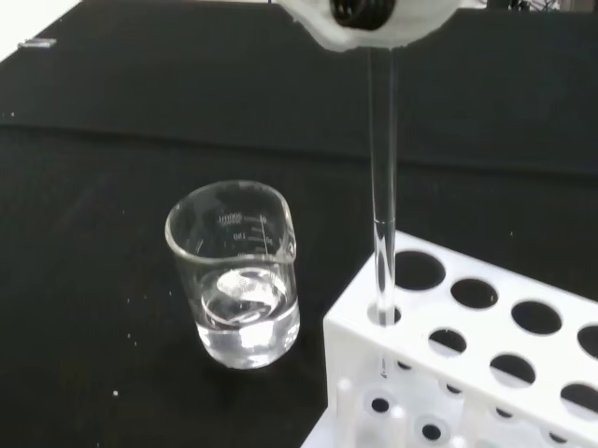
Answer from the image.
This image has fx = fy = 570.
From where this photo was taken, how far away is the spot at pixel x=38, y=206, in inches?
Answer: roughly 19.1in
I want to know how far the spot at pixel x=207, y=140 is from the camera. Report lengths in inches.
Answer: roughly 21.4in
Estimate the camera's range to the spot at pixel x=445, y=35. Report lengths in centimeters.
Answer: roughly 67.1cm
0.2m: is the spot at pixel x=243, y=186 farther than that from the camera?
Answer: yep
